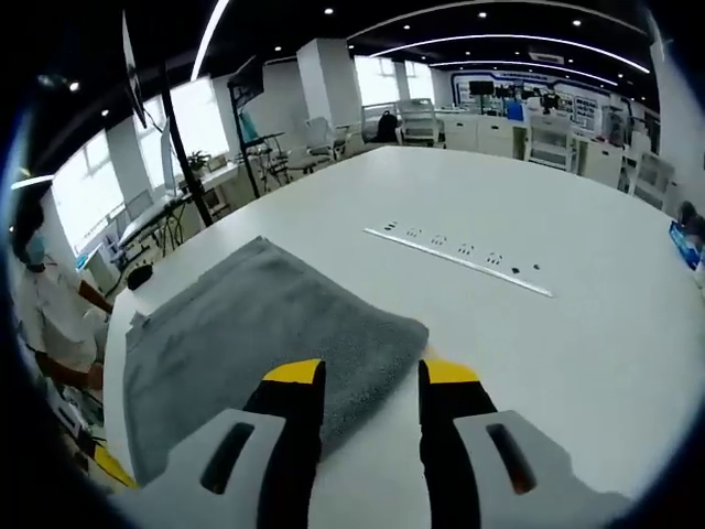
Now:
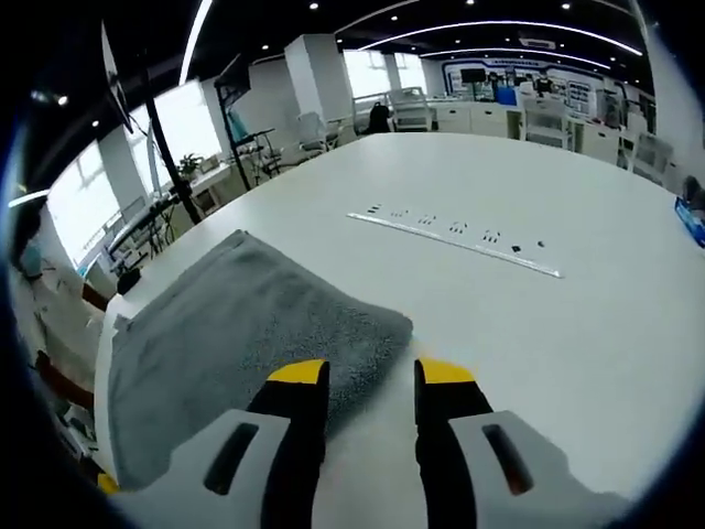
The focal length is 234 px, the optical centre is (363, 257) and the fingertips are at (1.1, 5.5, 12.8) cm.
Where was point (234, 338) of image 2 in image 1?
[264, 341]
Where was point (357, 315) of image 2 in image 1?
[382, 323]
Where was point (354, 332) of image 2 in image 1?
[380, 337]
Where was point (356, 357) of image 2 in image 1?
[383, 359]
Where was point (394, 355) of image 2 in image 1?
[411, 360]
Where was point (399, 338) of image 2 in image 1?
[417, 345]
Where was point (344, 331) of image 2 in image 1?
[371, 336]
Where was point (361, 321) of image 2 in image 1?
[386, 328]
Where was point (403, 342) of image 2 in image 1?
[420, 348]
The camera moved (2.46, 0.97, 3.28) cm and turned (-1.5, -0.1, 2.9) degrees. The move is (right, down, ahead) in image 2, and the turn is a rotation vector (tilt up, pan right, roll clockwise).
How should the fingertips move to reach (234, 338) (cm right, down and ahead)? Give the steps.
In image 1: (264, 341)
Lens distortion: too large to triangulate
Estimated depth ≈ 19.2 cm
Right of the camera ≈ -12.6 cm
Down from the camera ≈ 7.9 cm
From the fingertips = (right, down, depth) − fingertips = (-12.6, 7.9, 19.2) − (1.1, 5.5, 12.8) = (-13.7, 2.4, 6.4) cm
Between the fingers? no
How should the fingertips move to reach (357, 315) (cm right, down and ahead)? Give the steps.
In image 1: (382, 323)
Lens distortion: small
With the camera's turn undone = (382, 323) rotated by (1.5, 0.1, -2.9) degrees = (385, 315)
Parallax in x = 385 − 357 = 28 px
Pixels from centre = 385 − 363 = 22 px
Depth = (focal length × move right − pixels from centre × move ahead) / parallax = (234 × 2.46 − 22 × 3.28) / 28 = (575.64 − 72.16) / 28 = 503.48 / 28 = 18.0 cm
Right of the camera = (x − centre x) × depth / focal length = (357 − 363) × 18.0 / 234 = -0.5 cm
Down from the camera = (y − centre y) × depth / focal length = (315 − 257) × 18.0 / 234 = 4.5 cm
From the fingertips = (right, down, depth) − fingertips = (-0.5, 4.5, 18.0) − (1.1, 5.5, 12.8) = (-1.6, -1.0, 5.2) cm
Between the fingers? no
